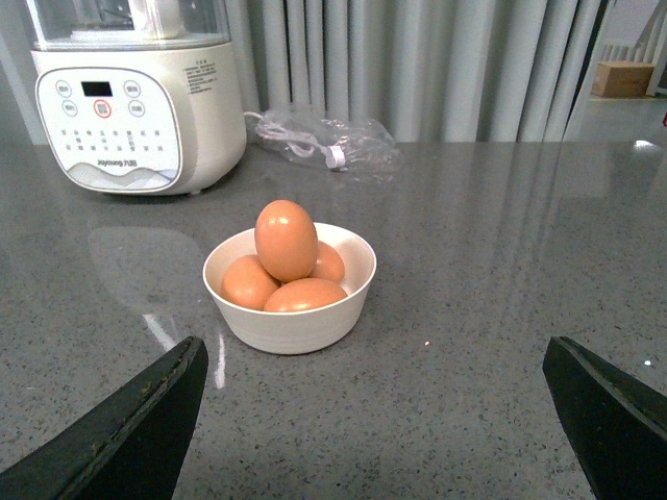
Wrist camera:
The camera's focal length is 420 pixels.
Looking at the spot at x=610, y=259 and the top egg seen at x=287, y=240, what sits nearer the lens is the top egg seen at x=287, y=240.
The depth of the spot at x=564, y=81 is 67 cm.
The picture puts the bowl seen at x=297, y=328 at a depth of 25 cm.
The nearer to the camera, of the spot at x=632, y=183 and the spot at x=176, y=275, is the spot at x=176, y=275.
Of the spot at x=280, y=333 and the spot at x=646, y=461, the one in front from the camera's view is the spot at x=646, y=461.
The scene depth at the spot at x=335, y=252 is 32 cm.
